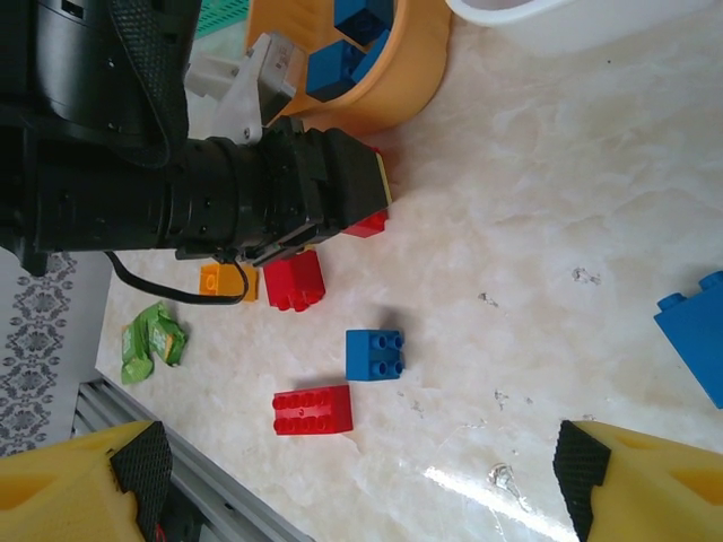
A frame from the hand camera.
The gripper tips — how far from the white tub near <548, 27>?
around 0.202m
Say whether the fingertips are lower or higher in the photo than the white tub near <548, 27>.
lower
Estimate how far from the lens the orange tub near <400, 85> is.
around 0.265m
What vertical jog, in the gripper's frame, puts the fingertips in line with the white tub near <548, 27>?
0.087m up
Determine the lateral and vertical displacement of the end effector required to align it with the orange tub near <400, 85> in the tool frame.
0.024m right, then 0.060m up
